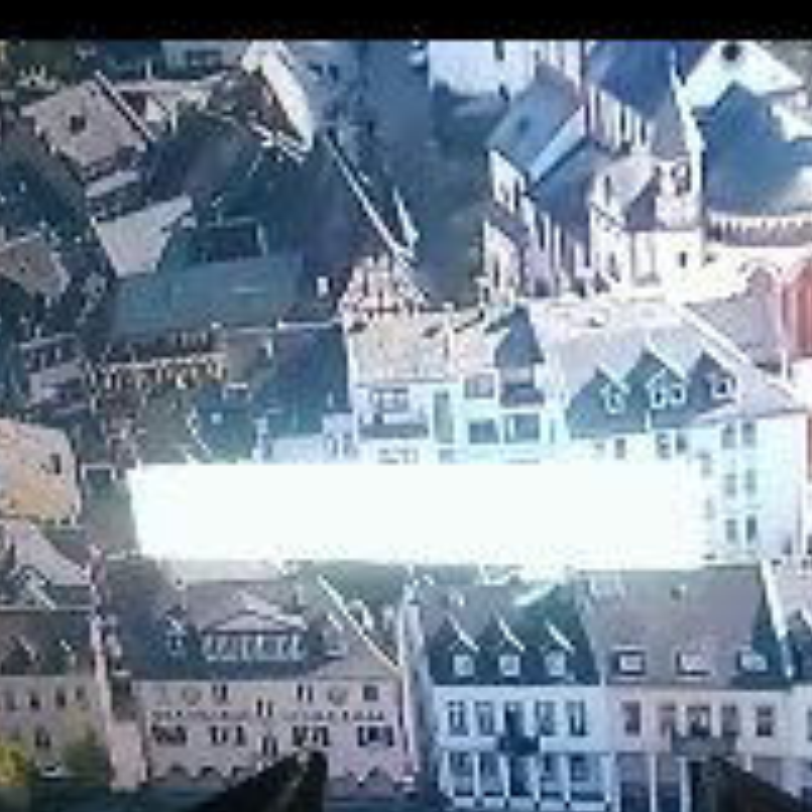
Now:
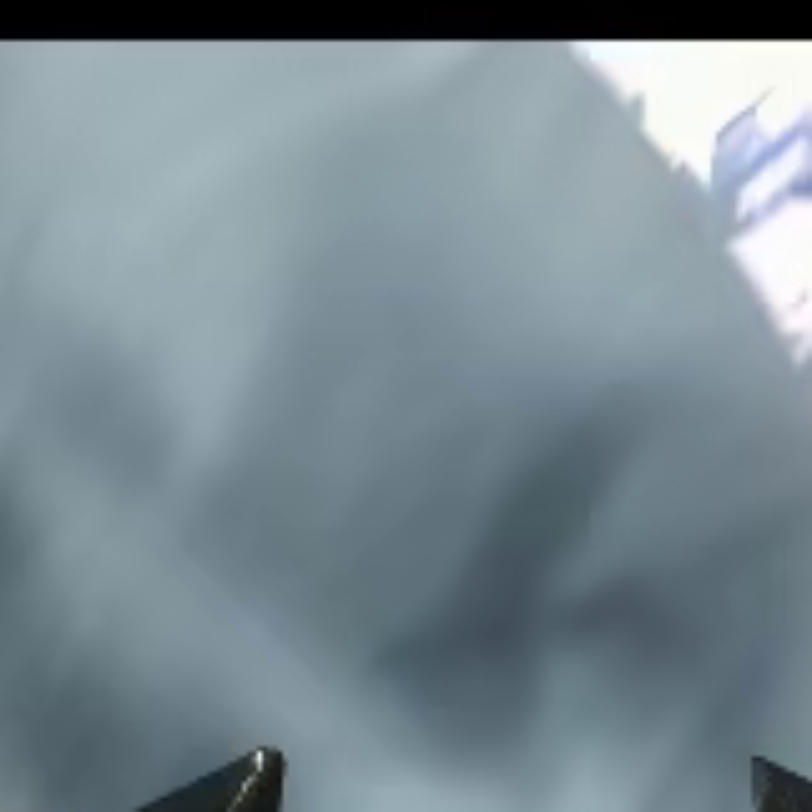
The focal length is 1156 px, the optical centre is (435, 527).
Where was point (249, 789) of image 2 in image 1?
on the gripper
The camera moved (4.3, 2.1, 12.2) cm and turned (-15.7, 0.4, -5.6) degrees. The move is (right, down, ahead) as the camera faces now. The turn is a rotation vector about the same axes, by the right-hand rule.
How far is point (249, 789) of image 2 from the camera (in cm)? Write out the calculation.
Same point in image 1: it moves with the camera, so can't triangulate
Depth ≈ 17.7 cm
